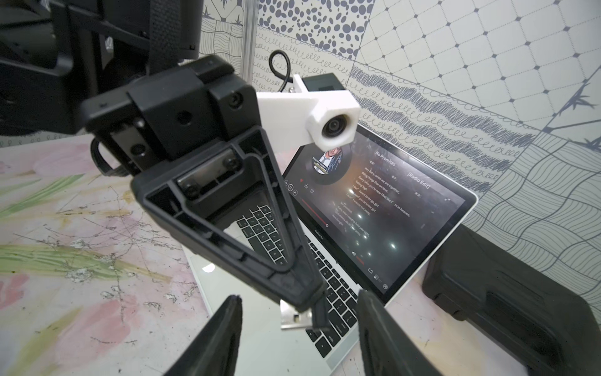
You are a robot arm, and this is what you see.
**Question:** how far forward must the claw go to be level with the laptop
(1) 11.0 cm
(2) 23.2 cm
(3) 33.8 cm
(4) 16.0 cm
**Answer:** 2

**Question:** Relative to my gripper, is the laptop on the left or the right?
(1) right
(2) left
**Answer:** 1

